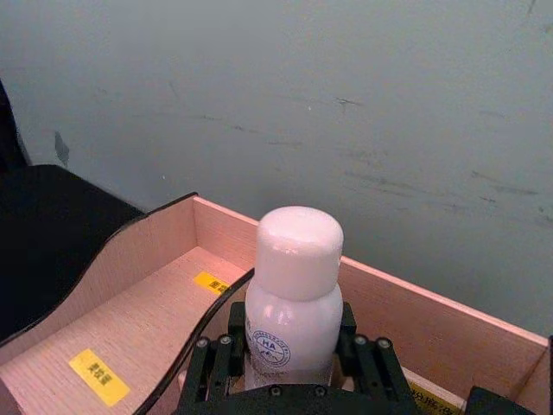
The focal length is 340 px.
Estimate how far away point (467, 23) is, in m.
0.207
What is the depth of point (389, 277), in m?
0.216
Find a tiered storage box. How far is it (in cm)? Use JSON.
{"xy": [111, 264], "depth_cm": 26.1}
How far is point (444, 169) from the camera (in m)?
0.249
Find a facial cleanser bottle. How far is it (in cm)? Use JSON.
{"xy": [295, 295], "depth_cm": 12.3}
